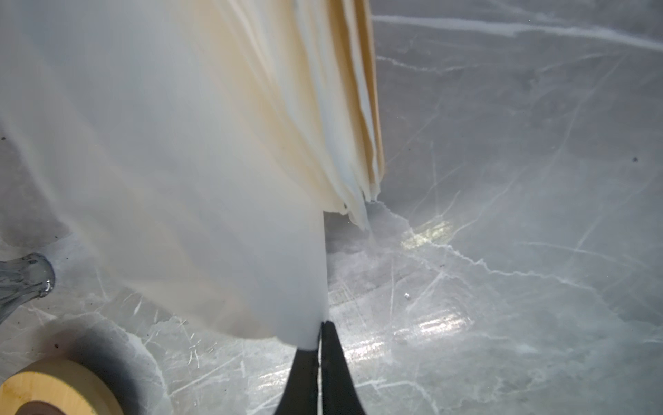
<question>How far does the point at (443, 330) lie from the point of view of this shot? Answer in a sentence.</question>
<answer>The camera sees the point at (443, 330) at a depth of 13.5 cm.</answer>
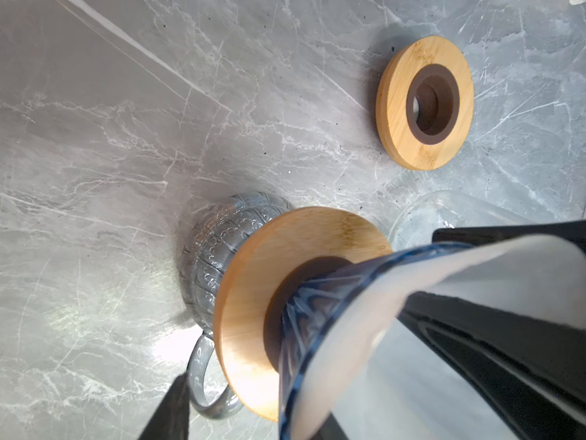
<question>How far does the point at (52, 3) lie from the point of view of this shot? Answer in a sentence.</question>
<answer>The camera sees the point at (52, 3) at a depth of 15.2 cm.</answer>
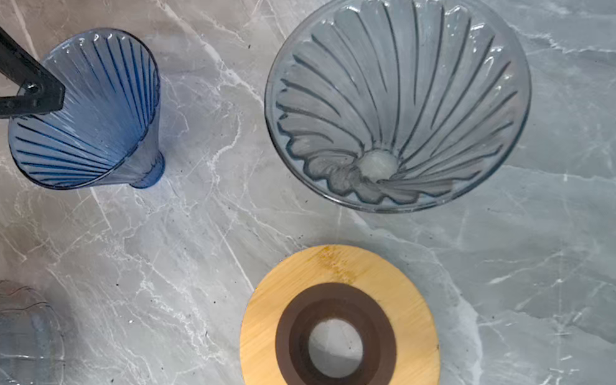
<question>How far does the blue dripper @ (98, 119) lie from the point of view of this shot? Answer in a sentence.</question>
<answer>The camera sees the blue dripper @ (98, 119) at a depth of 26.4 cm.</answer>
